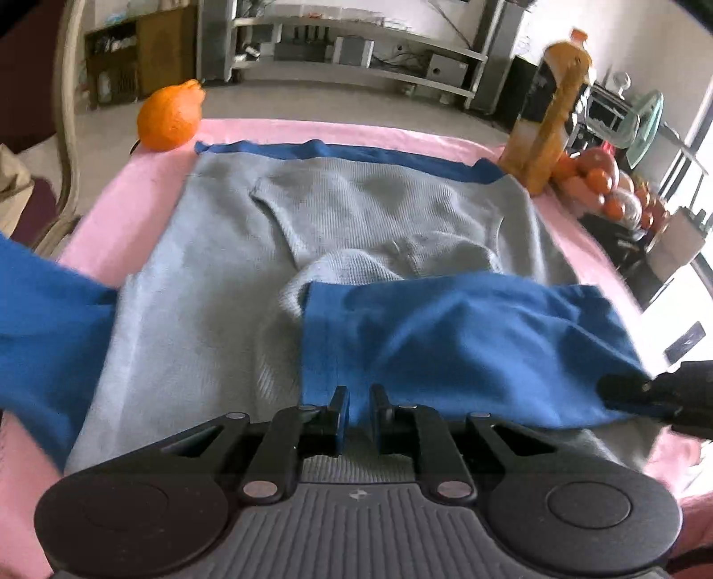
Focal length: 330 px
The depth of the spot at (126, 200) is 29.0 centimetres.
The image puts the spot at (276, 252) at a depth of 26.5 centimetres.
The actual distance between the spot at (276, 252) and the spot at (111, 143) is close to 162.0 centimetres.
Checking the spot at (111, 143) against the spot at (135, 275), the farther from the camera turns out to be the spot at (111, 143).
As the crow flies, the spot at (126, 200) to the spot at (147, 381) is 24.7 centimetres.
